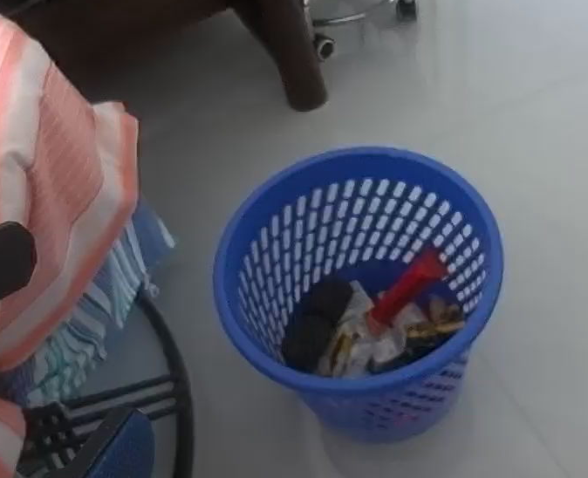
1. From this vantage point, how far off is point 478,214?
46 centimeters
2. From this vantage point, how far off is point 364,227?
60 centimeters
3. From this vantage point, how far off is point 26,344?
35 centimeters
